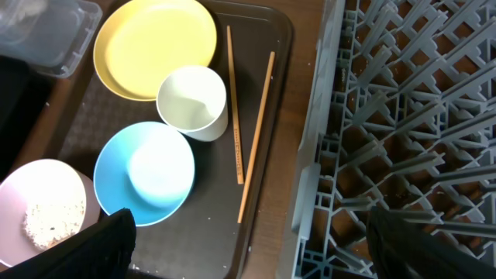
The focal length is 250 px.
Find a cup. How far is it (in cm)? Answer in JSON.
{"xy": [191, 99], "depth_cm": 33.1}
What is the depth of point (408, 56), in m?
0.329
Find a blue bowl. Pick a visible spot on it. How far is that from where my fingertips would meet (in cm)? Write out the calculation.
Where the fingertips would meet: pixel (244, 230), depth ~ 9.5 cm
Blue bowl: pixel (143, 177), depth ~ 33.1 cm
Ahead = object depth - fingertip depth = 33.1 - 9.5 = 23.6 cm
Right of the fingertips ~ -13.4 cm
Down from the fingertips ~ 1.6 cm
Total distance = sqrt(ahead**2 + right**2 + down**2) = sqrt(23.6**2 + (-13.4)**2 + 1.6**2) = 27.2 cm
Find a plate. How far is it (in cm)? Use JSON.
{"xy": [157, 35], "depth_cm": 39.1}
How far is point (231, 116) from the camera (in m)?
0.347
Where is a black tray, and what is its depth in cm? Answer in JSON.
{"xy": [191, 247], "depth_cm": 30.6}
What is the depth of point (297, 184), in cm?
27.6
